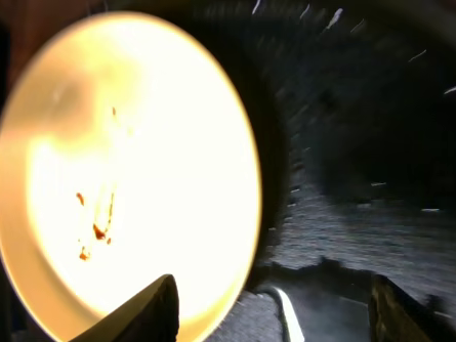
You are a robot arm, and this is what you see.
[INFO] horizontal and vertical TCP correction for the yellow plate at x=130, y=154: left: 7.9 cm, up: 0.8 cm
[INFO] forward distance from fingertips along the gripper's axis to the yellow plate: 10.5 cm
